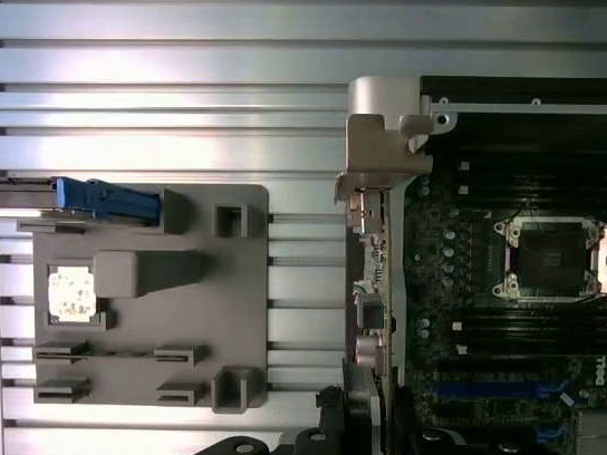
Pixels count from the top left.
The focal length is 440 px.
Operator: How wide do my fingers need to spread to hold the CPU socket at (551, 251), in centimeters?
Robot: Approx. 8.1 cm
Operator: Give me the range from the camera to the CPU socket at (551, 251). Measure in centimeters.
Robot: Approx. 38.4 cm
